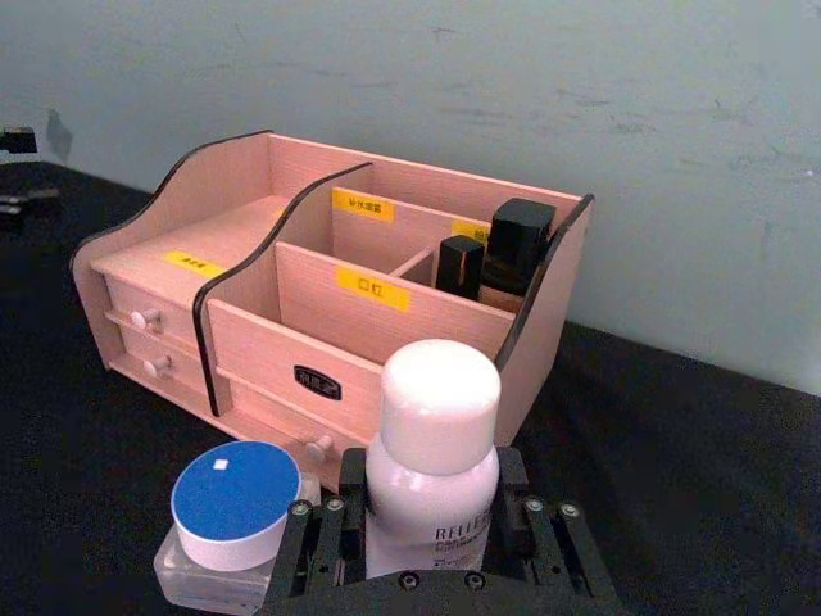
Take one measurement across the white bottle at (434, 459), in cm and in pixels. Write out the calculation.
Physical size ≈ 3.8 cm
Edges: (367, 458), (497, 460)
Size in pixels = √((497 - 367)² + (460 - 458)²) = 130 px
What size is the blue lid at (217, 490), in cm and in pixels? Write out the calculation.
Physical size ≈ 5.3 cm
Edges: (173, 490), (298, 490)
Size in pixels = 298 - 173 = 125 px
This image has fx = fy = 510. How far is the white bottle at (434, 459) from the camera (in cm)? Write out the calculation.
Distance = focal length × physical size / size in pixels = 510 × 3.8 / 130 = 14.9 cm
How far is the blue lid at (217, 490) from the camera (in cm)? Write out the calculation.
Distance = focal length × physical size / size in pixels = 510 × 5.3 / 125 = 21.6 cm
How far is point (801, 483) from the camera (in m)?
0.304
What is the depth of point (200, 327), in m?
0.284
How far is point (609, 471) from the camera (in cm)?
30.4
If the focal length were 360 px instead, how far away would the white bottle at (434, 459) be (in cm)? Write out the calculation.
Distance = focal length × physical size / size in pixels = 360 × 3.8 / 130 = 10.5 cm
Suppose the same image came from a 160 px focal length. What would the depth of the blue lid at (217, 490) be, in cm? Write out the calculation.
Distance = focal length × physical size / size in pixels = 160 × 5.3 / 125 = 6.8 cm
